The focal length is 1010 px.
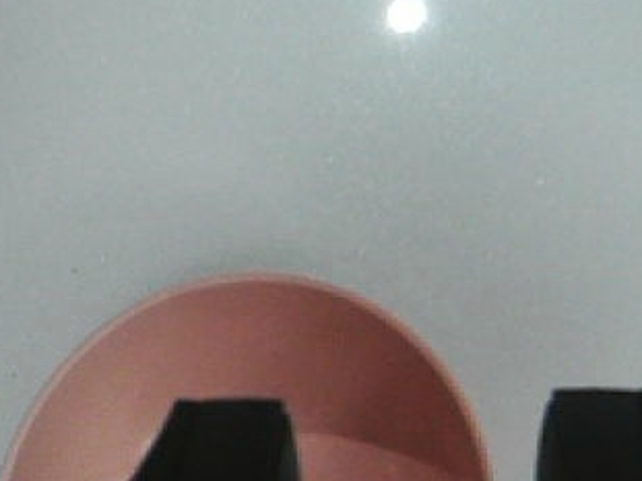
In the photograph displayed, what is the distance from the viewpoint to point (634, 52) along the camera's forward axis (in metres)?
0.359

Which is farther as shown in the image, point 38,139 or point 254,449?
point 38,139

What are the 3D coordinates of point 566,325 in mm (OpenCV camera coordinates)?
(81, 28, 332)

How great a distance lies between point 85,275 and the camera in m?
0.360

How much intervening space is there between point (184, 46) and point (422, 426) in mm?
174

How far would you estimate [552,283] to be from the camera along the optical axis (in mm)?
337

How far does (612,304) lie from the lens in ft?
1.090

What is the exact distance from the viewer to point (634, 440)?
101 mm

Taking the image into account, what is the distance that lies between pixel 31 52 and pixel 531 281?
206 millimetres

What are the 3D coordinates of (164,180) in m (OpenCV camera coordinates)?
(-0.056, -0.022, 0.367)

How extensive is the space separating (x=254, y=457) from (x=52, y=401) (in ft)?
0.654

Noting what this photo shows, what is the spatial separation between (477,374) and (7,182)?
182 mm

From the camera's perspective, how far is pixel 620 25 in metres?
0.363

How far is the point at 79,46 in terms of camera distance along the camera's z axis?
389 mm

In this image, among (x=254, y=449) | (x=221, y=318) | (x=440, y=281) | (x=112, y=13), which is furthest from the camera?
(x=112, y=13)

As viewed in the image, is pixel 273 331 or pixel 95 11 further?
pixel 95 11

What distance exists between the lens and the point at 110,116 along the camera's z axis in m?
0.378

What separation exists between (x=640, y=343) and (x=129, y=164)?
189 mm

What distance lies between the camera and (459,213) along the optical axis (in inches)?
13.69

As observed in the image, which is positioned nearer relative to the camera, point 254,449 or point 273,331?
point 254,449

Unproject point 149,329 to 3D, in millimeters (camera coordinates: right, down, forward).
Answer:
(-48, 25, 291)

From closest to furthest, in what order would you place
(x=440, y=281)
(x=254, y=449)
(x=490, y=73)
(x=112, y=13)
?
(x=254, y=449) → (x=440, y=281) → (x=490, y=73) → (x=112, y=13)
